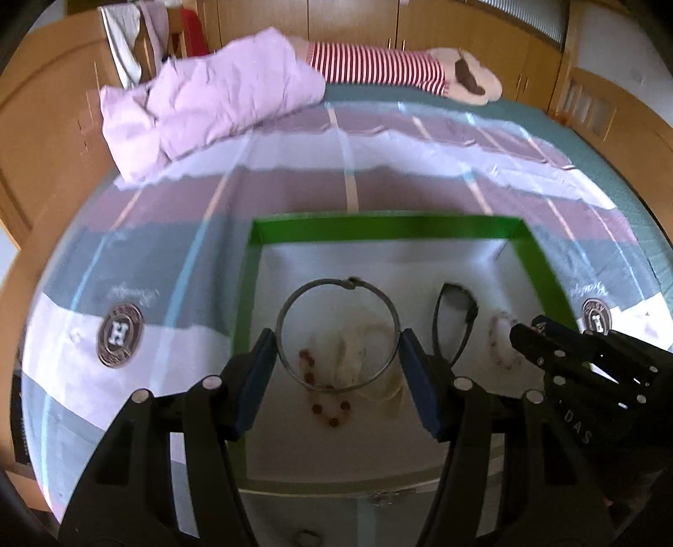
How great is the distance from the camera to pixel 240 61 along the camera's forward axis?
1.437 feet

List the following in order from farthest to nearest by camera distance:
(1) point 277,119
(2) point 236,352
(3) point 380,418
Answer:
(1) point 277,119 → (3) point 380,418 → (2) point 236,352

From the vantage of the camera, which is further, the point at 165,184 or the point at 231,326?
the point at 165,184

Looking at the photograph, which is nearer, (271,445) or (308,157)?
(271,445)

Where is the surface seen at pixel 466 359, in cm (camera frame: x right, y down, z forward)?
(11.9, 8.5, 20.6)

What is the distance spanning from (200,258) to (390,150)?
357 millimetres

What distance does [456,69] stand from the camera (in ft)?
2.218

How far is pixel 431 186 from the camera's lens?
1.183 ft

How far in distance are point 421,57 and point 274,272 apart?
0.998m

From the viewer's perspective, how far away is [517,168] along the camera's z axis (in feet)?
1.415

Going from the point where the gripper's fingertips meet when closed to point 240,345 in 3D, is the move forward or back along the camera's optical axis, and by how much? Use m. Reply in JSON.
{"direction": "forward", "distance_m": 0.028}

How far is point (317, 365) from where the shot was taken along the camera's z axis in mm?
205

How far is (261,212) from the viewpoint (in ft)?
1.047

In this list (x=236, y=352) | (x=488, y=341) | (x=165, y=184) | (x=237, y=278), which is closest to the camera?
(x=236, y=352)

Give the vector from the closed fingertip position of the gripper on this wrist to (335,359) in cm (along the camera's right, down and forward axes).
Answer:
(-0.1, 4.3, 7.8)

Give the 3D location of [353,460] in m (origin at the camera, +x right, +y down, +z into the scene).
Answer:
(0.013, 0.146, 0.156)

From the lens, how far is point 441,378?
0.080m

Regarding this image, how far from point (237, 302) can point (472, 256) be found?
0.795ft

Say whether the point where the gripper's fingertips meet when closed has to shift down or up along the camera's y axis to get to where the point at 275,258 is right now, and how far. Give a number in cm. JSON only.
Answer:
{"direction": "up", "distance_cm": 4.3}

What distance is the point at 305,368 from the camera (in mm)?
202

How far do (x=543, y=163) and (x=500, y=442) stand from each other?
658mm

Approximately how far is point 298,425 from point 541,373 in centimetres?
24.1

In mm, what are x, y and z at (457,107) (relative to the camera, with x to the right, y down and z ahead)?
(386, -512, 650)

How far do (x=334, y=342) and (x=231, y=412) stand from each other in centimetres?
15.9

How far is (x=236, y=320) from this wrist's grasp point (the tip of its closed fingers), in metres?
0.069

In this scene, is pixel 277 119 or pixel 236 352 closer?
pixel 236 352

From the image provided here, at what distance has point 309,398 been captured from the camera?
0.613 feet
